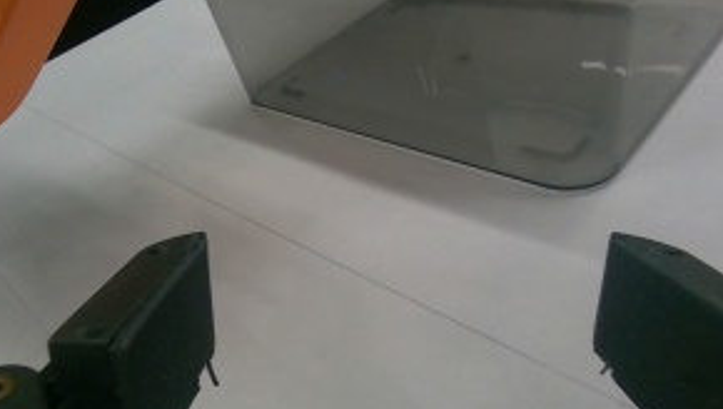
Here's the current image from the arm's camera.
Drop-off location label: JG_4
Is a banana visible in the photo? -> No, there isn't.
Judge whether the point at column 477, row 63 lies more than 40 centimetres away from the camera. Return a boolean. -> false
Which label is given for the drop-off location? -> JG_4
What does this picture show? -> Two dark gripper fingers are above a pale surface with thin lines on it, with a smoky see-through container ahead and something orange in the top left corner.
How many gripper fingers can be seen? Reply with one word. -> Two
